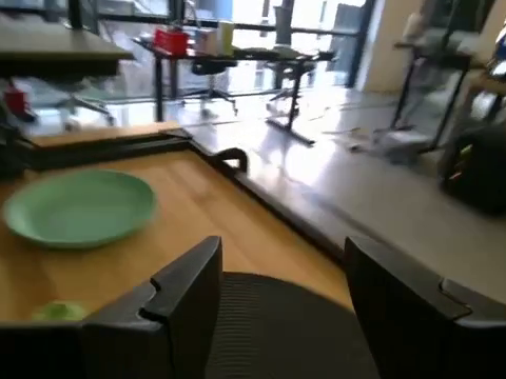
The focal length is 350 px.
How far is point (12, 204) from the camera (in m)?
0.478
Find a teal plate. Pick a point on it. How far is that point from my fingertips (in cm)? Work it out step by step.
Where the fingertips would meet: at (290, 250), depth ≈ 10.9 cm
Teal plate: at (80, 208), depth ≈ 52.4 cm
Ahead = object depth - fingertip depth = 52.4 - 10.9 = 41.5 cm
Right of the fingertips ≈ -28.0 cm
Down from the fingertips ≈ 0.9 cm
Distance = √(ahead² + right² + down²) = √(41.5² + (-28.0)² + 0.9²) = 50.1 cm
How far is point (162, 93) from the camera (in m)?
2.621
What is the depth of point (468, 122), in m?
2.743
